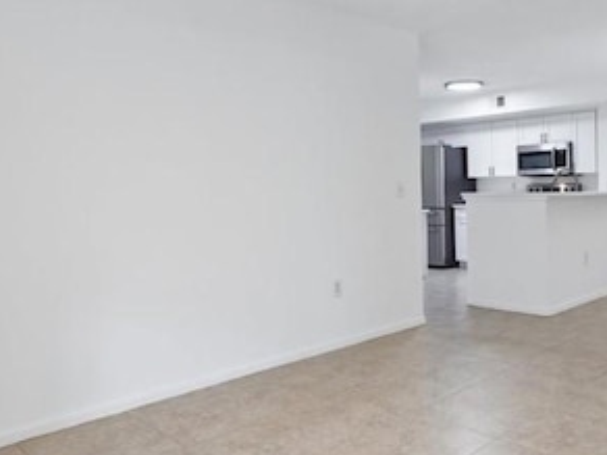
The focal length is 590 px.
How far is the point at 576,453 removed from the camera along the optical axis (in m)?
2.44

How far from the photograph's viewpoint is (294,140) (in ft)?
13.0

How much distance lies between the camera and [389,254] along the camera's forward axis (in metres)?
4.56

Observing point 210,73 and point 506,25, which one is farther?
point 506,25

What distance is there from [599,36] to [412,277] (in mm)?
2603

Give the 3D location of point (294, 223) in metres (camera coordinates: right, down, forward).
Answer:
(-0.04, -0.03, 3.98)

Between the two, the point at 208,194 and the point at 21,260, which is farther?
the point at 208,194

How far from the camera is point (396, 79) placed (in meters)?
4.58

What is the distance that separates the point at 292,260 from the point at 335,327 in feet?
2.11

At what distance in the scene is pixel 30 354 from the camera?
302 cm

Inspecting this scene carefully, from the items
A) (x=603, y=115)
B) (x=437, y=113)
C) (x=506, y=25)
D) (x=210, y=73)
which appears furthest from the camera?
(x=437, y=113)

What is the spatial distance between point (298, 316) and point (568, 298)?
284cm

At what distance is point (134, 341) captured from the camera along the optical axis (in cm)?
331

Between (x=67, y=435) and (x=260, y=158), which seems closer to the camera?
(x=67, y=435)

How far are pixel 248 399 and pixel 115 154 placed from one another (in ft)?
4.93

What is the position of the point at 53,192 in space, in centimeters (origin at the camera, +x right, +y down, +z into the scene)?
(-120, -18, 306)

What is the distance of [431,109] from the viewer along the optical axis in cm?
811

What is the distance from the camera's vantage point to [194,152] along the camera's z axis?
351 centimetres

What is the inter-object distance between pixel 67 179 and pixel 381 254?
2307mm

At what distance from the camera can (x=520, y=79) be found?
21.2ft

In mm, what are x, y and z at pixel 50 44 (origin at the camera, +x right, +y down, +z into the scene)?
(-1207, -897, 3014)

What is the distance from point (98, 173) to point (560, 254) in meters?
3.98

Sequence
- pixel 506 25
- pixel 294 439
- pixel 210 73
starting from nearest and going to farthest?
1. pixel 294 439
2. pixel 210 73
3. pixel 506 25
